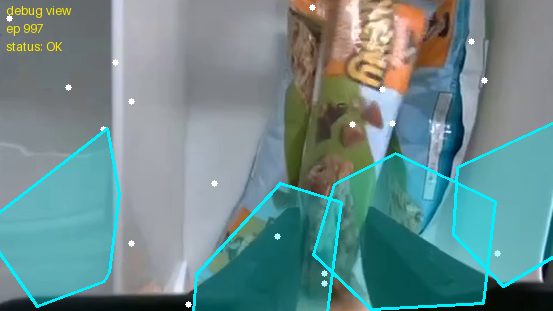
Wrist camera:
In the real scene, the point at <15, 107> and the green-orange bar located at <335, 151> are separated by 12 cm, point to point.
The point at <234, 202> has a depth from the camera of 15 cm.
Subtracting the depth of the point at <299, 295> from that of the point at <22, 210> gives 4 cm.
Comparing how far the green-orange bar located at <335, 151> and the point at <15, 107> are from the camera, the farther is the point at <15, 107>.
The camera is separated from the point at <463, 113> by 14 cm.
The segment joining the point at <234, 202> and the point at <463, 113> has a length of 10 cm.
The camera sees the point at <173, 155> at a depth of 14 cm.
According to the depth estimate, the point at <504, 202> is 13 cm from the camera.
